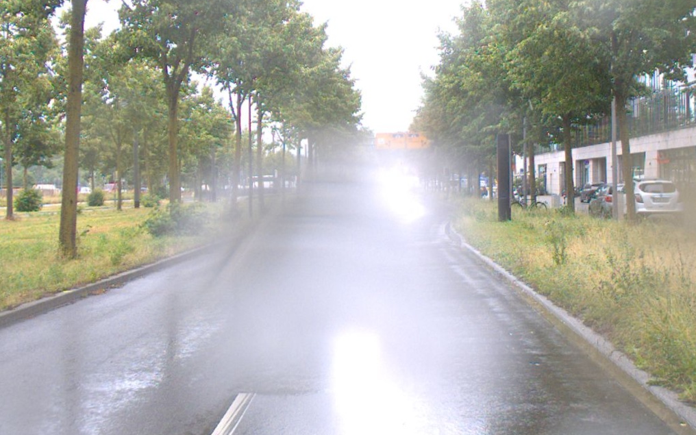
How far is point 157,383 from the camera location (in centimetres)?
848

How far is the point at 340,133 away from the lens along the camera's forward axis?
79983 millimetres

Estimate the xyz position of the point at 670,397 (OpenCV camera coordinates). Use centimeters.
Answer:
(233, 124, 788)

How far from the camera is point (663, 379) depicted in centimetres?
844

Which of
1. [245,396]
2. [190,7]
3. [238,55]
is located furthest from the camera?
[238,55]

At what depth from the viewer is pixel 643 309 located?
1040 cm

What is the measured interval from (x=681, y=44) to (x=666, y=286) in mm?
20934

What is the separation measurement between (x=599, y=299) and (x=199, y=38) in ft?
69.9

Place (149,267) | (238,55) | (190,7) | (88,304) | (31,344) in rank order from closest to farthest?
(31,344), (88,304), (149,267), (190,7), (238,55)

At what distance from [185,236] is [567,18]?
1044cm

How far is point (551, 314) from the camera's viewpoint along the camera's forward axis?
572 inches

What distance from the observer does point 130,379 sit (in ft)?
28.6

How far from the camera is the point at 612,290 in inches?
454

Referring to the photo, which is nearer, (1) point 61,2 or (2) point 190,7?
(1) point 61,2

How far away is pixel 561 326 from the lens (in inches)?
544

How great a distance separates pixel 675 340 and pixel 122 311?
6.77 m

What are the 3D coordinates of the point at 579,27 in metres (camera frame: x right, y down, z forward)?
(6.25, -4.87, 29.35)

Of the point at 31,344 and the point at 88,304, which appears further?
the point at 88,304

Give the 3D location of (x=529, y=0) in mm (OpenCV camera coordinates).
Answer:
(4499, -5114, 26999)

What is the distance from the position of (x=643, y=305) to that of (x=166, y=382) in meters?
4.60

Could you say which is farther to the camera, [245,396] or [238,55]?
[238,55]

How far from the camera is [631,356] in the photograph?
956 centimetres

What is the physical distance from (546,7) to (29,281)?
1553 centimetres
